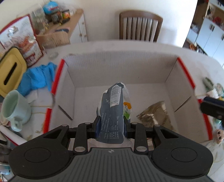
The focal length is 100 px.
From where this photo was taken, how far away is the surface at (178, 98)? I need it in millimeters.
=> 227 mm
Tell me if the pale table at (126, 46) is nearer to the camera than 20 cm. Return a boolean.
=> False
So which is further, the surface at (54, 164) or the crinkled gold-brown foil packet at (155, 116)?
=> The crinkled gold-brown foil packet at (155, 116)
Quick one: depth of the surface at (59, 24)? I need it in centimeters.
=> 54.7 cm
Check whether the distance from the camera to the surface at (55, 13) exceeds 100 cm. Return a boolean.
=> False
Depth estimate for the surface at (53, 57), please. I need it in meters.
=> 0.374 m
